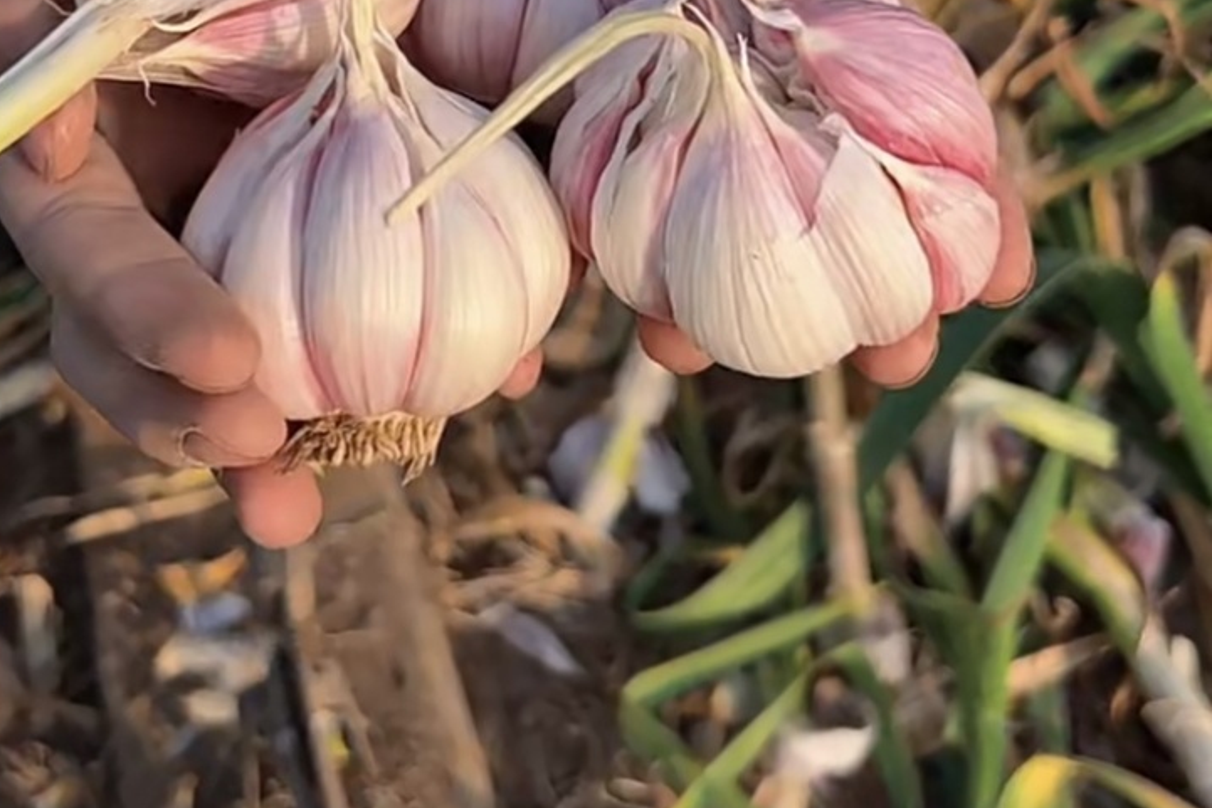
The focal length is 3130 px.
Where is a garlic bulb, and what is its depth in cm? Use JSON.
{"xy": [343, 249], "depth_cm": 47.9}
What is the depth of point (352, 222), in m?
0.481
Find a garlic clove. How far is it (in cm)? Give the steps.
Position in the image: (363, 261)
Edges: (357, 83), (363, 415)
Size in the image = √((363 − 357)² + (415 − 83)²) = 332 px
True size ≈ 5.1 cm
Depth = focal length × true size / size in the image = 3130 × 5.1 / 332 = 48.1 cm
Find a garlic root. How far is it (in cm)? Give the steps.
Position in the image: (365, 442)
Edges: (283, 449), (439, 440)
Size in the image = √((439 − 283)² + (449 − 440)²) = 156 px
True size ≈ 2.6 cm
Depth = focal length × true size / size in the image = 3130 × 2.6 / 156 = 52.2 cm
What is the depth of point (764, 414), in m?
0.664
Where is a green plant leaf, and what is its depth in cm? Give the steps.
Position in the image: (873, 456)
Edges: (664, 634), (1093, 256)
Size in the image = √((1093 − 664)² + (634 − 256)²) = 572 px
True size ≈ 11.4 cm
Depth = focal length × true size / size in the image = 3130 × 11.4 / 572 = 62.4 cm
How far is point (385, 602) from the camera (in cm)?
61.8
